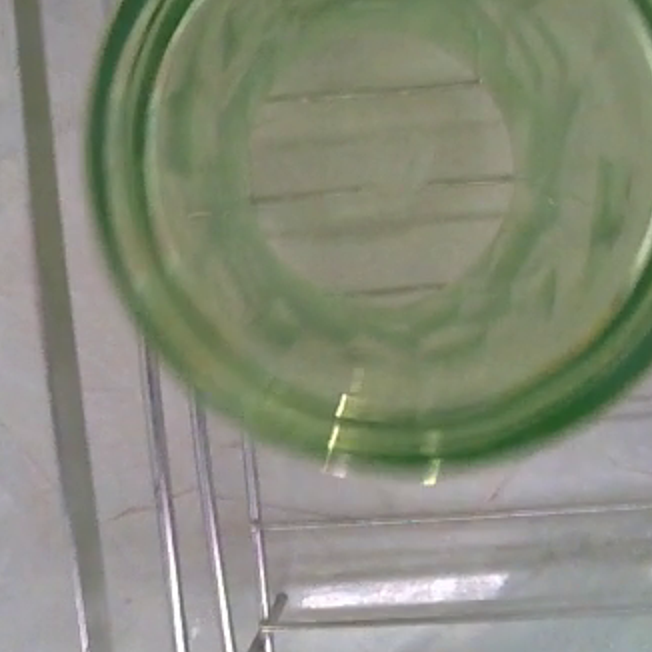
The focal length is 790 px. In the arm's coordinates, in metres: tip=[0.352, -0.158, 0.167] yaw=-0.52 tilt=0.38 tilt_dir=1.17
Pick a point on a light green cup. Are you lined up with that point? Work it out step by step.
Light green cup: at (413, 141)
Spot straight below the gripper: (321, 360)
Offset right in the picture: about 0.027 m
Offset up in the picture: about 0.065 m
Picture right, in the arm's axes = (cos(yaw), sin(yaw)) = (cos(-0.52), sin(-0.52)) = (0.868, -0.497)
Picture up, in the arm's axes = (-sin(yaw), cos(yaw)) = (0.497, 0.868)
Move = offset right * picture right + offset up * picture up = 0.027 * (0.868, -0.497) + 0.065 * (0.497, 0.868) = (0.056, 0.043) m
Goal = tip + move = (0.352, -0.158) + (0.056, 0.043) = (0.408, -0.115) m
Length of the move = sqrt(0.056^2 + 0.043^2) = 0.071 m
Lined up (within 0.02 m)? 0.071 >= 0.02, so no
